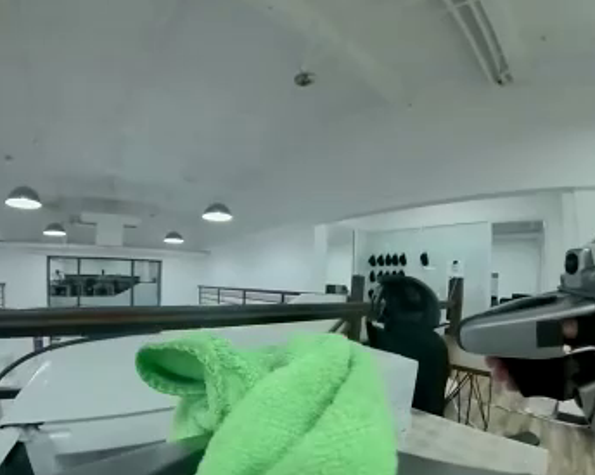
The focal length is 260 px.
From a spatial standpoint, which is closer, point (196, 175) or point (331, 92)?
point (331, 92)

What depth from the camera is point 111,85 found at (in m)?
2.83

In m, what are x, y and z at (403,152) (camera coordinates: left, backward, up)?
(-1.398, -3.449, 1.145)

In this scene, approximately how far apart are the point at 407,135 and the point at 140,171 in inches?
191.12

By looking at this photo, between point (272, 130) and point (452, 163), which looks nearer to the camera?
point (452, 163)

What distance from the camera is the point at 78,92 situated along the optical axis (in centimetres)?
272.8

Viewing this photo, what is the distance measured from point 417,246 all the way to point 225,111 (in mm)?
4254

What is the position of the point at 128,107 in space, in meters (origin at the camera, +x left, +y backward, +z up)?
(2.342, -3.304, 2.012)

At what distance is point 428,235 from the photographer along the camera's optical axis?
16.720 ft

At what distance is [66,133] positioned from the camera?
10.923 ft

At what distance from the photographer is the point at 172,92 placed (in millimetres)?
3219

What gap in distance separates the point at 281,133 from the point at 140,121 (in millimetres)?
2228

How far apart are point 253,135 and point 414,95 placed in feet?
8.14

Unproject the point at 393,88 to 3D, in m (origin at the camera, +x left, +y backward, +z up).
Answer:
(-1.238, -3.254, 1.935)

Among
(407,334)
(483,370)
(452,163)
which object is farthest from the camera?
(452,163)

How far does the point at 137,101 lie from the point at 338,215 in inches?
132.45

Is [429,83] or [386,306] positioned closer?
[386,306]

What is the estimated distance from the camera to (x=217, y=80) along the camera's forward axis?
10.369 feet

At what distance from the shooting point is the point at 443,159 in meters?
3.07

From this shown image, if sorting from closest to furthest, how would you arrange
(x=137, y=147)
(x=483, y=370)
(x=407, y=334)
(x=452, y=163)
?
(x=407, y=334) < (x=483, y=370) < (x=452, y=163) < (x=137, y=147)

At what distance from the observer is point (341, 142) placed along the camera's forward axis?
163.16 inches

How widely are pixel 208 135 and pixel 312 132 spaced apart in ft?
5.55

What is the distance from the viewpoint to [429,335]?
0.70 metres
